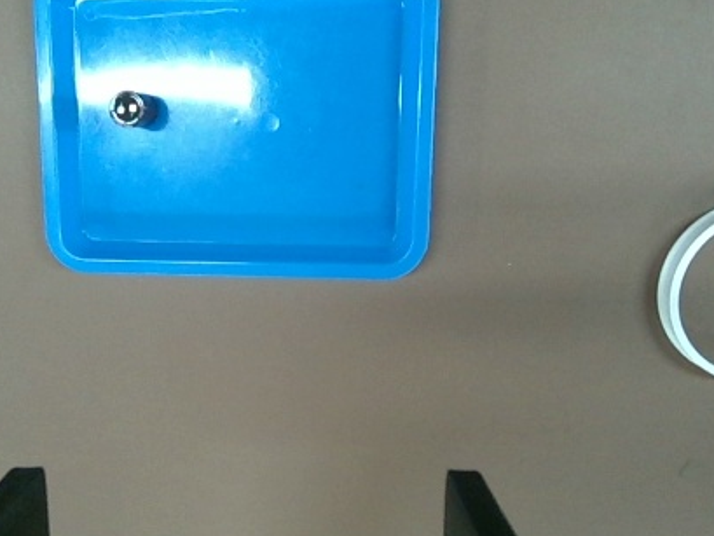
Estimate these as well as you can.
From where this photo was taken, how far away is the tray at (58, 124), in m? Return JSON.
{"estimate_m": 0.559}
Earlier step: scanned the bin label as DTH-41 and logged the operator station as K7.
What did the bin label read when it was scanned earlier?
The bin label read DTH-41.
depth of point (208, 23)
In m, please. Return JSON.
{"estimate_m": 0.565}
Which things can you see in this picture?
I can see a blue tray with a small shiny metallic object in it, part of a white ring, and two dark gripper fingers at the bottom edge.
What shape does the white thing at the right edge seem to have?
It looks like a round ring, with only part of its curve in view.
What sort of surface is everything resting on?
A plain grey-brown surface
